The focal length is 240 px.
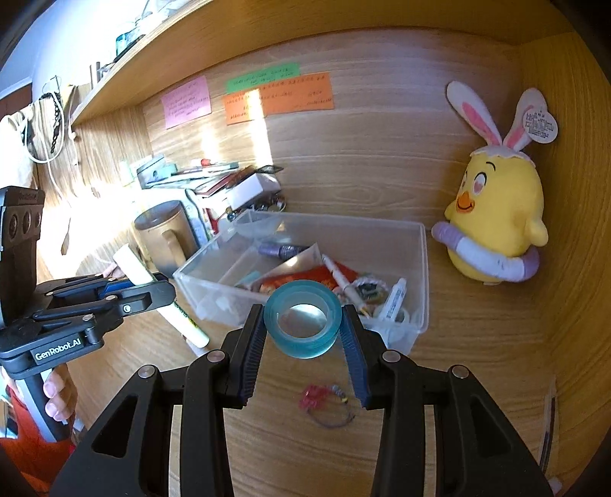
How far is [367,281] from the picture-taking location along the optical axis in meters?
0.27

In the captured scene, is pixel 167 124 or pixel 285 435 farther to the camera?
pixel 167 124

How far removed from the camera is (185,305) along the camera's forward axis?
31.2 cm

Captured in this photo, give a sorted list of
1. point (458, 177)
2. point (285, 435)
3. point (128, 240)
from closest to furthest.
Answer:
point (285, 435), point (458, 177), point (128, 240)

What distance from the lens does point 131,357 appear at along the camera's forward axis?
0.766 feet

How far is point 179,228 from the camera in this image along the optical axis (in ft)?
1.11

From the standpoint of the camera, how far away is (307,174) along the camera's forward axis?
408 mm

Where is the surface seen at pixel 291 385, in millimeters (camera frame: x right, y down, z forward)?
(-9, 126, 200)

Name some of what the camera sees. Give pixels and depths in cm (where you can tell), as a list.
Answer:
- red packet [321, 277]
- small white tube [395, 296]: 21.8 cm
- mug [168, 233]: 31.2 cm

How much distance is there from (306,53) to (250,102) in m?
0.14

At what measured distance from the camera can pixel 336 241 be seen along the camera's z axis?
0.32m

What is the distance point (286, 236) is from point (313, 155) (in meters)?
0.15

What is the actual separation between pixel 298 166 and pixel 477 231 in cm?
30.8

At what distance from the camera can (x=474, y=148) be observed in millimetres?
270

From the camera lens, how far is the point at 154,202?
0.37 m

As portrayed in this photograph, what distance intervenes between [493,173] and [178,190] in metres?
0.45

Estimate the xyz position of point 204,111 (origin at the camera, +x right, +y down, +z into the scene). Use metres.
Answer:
(-0.195, -0.288, 0.386)

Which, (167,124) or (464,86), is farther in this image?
(167,124)
